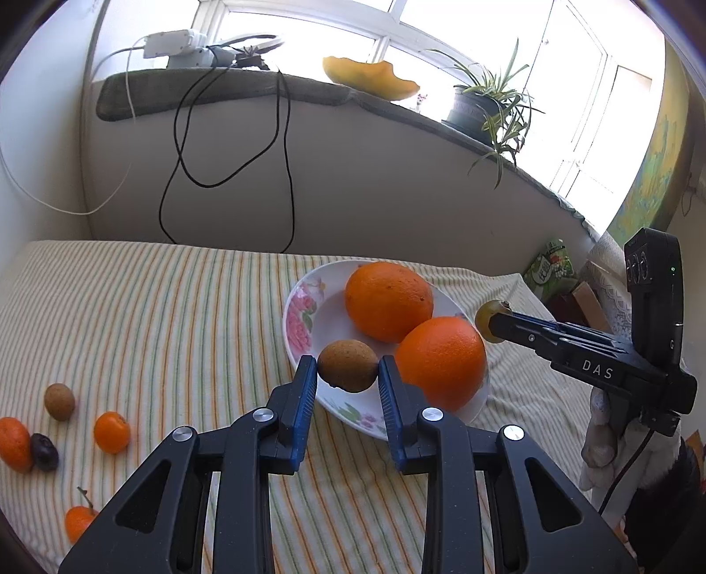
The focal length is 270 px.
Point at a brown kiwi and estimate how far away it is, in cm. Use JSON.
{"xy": [347, 363], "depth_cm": 11.1}
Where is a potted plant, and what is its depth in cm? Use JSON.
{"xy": [493, 124], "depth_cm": 35.5}
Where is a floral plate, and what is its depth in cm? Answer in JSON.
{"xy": [314, 319], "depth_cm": 20.8}
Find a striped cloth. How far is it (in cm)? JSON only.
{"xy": [167, 337], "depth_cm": 17.1}
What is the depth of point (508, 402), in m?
0.218
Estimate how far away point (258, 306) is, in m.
0.224
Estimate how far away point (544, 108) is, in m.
1.028
